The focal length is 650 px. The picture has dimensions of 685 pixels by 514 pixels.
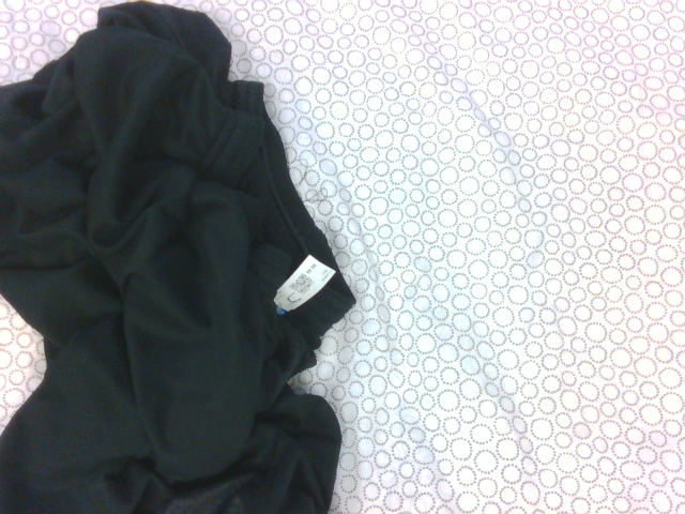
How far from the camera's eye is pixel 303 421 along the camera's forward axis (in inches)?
16.07

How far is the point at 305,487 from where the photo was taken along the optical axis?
1.312 feet

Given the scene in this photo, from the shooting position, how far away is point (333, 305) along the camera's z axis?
1.411 feet

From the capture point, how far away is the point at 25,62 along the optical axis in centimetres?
48.3

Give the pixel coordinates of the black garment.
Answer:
[139,278]
